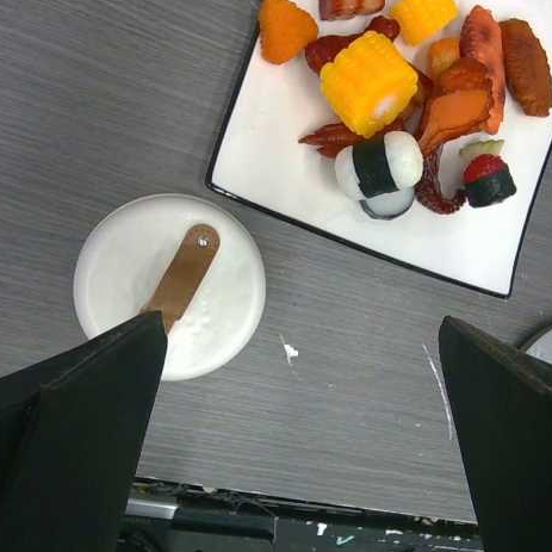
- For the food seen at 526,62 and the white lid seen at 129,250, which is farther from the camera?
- The food is deeper.
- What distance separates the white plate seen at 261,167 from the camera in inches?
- The white plate seen at 261,167 sits about 10.7 in away.
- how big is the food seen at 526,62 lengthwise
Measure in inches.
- Approximately 2.5 in.
